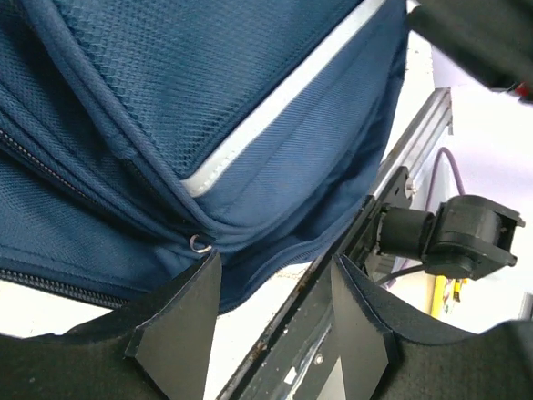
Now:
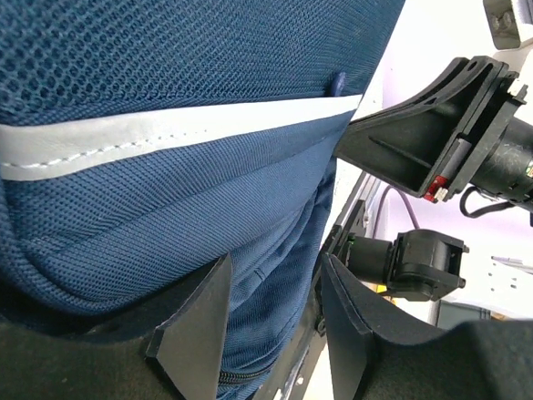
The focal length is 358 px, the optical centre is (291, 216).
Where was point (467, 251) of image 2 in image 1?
[523, 224]
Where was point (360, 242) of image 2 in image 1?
[395, 214]
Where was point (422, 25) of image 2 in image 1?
out of view
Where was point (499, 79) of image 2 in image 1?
out of view
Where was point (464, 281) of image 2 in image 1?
[515, 258]
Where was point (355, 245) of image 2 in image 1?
[389, 217]
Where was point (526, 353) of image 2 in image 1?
on the gripper
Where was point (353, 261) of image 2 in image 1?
[384, 234]
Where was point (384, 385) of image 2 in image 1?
on the gripper
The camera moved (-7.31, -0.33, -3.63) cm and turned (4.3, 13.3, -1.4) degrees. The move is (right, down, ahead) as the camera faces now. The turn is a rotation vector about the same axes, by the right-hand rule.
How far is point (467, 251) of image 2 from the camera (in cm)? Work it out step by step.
In image 1: (523, 224)
Lens distortion: small
Without the rotation = (523, 224) rotated by (-4.3, -13.3, 1.4) degrees = (419, 253)
Shift in x = 419 − 467 = -48 px
Pixels from centre = 419 − 291 = 128 px
Depth = (focal length × move right − pixels from centre × move ahead) ÷ shift = (358 × (-7.31) − 128 × (-3.63)) ÷ (-48) = (-2616.98 − (-464.64)) ÷ (-48) = -2152.34 ÷ (-48) = 44.8 cm
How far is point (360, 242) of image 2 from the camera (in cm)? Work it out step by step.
In image 1: (395, 214)
Lens distortion: small
Without the rotation = (395, 214) rotated by (-4.3, -13.3, 1.4) degrees = (309, 242)
Shift in x = 309 − 360 = -51 px
Pixels from centre = 309 − 291 = 18 px
Depth = (focal length × move right − pixels from centre × move ahead) ÷ shift = (358 × (-7.31) − 18 × (-3.63)) ÷ (-51) = (-2616.98 − (-65.34)) ÷ (-51) = -2551.64 ÷ (-51) = 50.0 cm
